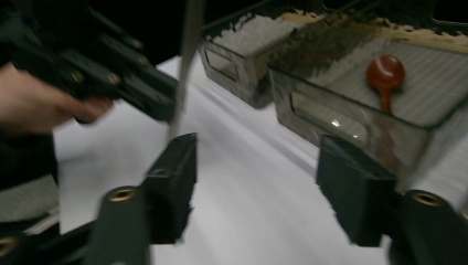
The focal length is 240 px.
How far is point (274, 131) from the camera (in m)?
0.281
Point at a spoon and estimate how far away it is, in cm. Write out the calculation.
Position in the image: (385, 74)
Endpoints: (367, 75), (398, 88)
Apparent span = sqrt((398 - 367)^2 + (88 - 75)^2) = 34 px
True span: about 3.8 cm
Depth = focal length * true span / apparent span = 240 * 3.8 / 34 = 26.8 cm
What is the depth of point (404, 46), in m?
0.345
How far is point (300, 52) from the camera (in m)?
0.265
